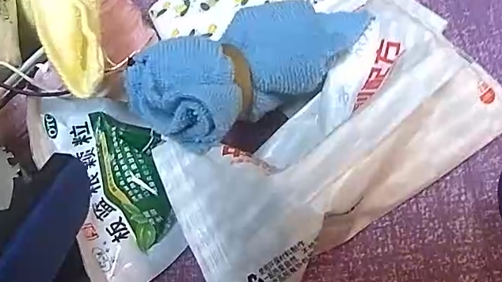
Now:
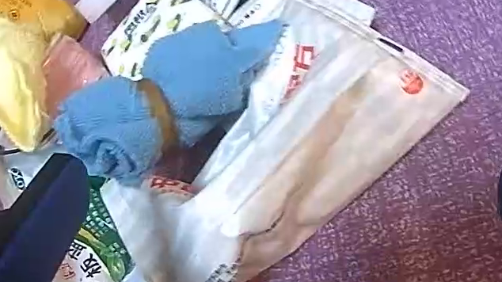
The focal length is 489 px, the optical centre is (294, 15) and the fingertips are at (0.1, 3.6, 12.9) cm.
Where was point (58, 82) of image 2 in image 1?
[111, 33]
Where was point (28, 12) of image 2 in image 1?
out of view
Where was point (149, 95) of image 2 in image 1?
[234, 61]
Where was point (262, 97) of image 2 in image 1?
[339, 83]
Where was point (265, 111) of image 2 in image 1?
[341, 97]
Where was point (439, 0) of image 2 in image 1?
[501, 24]
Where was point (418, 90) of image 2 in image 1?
[491, 101]
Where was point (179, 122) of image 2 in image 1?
[256, 94]
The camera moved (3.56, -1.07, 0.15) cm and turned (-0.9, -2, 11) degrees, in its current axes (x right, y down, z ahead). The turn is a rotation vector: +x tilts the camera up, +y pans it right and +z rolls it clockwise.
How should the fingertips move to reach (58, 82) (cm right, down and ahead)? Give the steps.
Match in image 1: (111, 33)
Lens distortion: too large to triangulate
Depth by eye ~ 18.8 cm
Right of the camera ~ -9.9 cm
Down from the camera ~ 2.9 cm
Offset = (right, down, depth) - fingertips = (-9.9, 2.9, 18.8) - (0.1, 3.6, 12.9) = (-10.0, -0.7, 5.9) cm
If I closed now, would that point be between the fingertips? no
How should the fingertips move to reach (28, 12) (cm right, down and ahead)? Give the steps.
Match in image 1: out of view, so can't triangulate
Depth by eye ~ 26.0 cm
Right of the camera ~ -15.9 cm
Down from the camera ~ -0.2 cm
Offset = (right, down, depth) - fingertips = (-15.9, -0.2, 26.0) - (0.1, 3.6, 12.9) = (-16.0, -3.8, 13.1) cm
If I closed now, would that point be between the fingertips? no
